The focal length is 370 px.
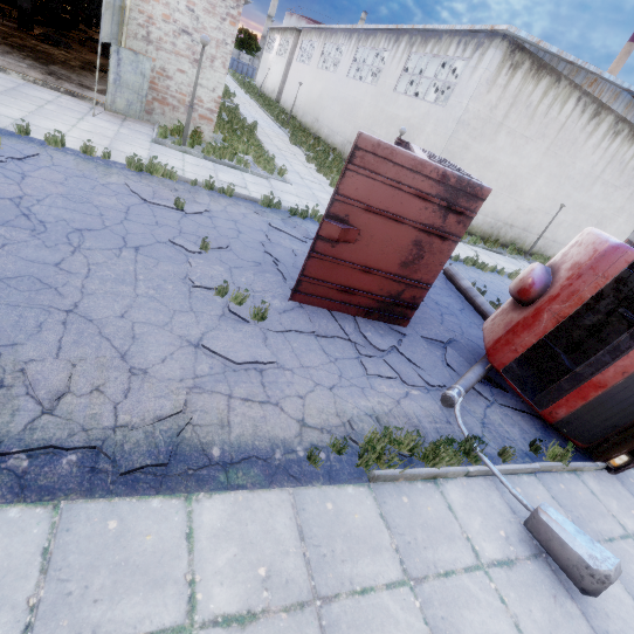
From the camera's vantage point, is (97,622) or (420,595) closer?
(97,622)

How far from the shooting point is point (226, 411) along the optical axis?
4401mm

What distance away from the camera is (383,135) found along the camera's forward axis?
21.7 meters

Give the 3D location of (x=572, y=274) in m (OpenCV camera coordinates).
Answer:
(4.23, -0.71, 6.20)

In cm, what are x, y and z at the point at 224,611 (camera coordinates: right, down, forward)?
(-70, 221, 288)

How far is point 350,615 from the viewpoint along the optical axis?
126 inches

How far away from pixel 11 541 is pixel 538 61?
21.6 metres

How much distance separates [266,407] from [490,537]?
118 inches

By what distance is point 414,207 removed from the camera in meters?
6.35

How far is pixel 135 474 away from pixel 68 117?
1193 centimetres

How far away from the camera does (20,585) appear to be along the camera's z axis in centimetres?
256

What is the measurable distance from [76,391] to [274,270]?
4.53 metres

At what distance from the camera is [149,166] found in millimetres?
9599

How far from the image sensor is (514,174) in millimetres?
18961

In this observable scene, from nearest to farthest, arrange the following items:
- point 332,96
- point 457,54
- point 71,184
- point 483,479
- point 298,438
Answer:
1. point 298,438
2. point 483,479
3. point 71,184
4. point 457,54
5. point 332,96

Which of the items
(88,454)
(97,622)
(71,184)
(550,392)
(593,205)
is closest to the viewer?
(97,622)

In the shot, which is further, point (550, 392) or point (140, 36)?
point (140, 36)

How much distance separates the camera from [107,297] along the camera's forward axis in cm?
519

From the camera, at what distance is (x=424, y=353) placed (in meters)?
7.34

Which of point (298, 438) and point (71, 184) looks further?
point (71, 184)

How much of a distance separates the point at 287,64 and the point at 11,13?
1121 inches

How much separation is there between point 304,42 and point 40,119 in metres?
39.1

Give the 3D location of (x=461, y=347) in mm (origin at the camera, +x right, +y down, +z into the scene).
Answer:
(3191, 681, 8317)
